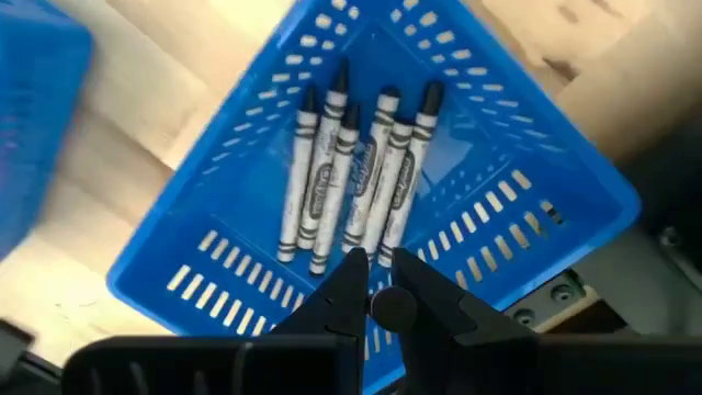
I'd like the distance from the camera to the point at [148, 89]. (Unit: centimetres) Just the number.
15
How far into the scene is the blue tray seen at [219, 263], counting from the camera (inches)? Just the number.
7
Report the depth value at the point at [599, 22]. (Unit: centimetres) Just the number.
13
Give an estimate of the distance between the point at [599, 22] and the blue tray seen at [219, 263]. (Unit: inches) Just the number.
7
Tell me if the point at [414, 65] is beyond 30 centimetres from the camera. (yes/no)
No
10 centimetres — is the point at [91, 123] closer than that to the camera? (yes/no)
No
